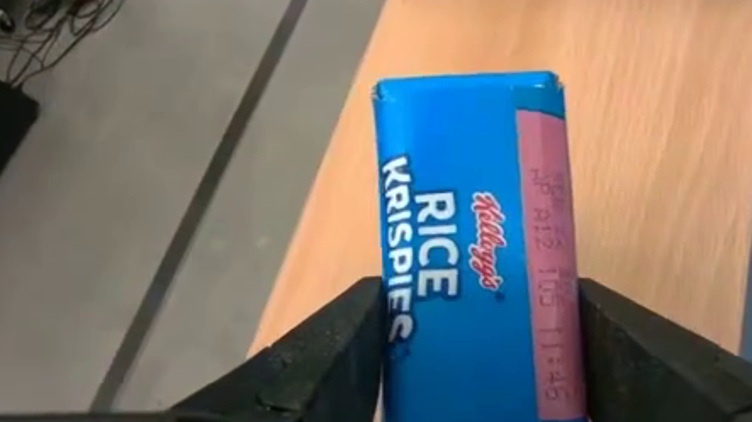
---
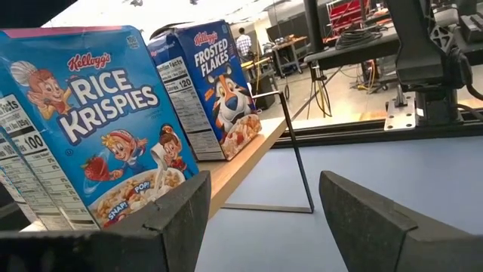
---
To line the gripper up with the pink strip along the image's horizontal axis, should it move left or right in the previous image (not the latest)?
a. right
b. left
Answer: a
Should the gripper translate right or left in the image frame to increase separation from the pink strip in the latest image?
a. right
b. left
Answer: a
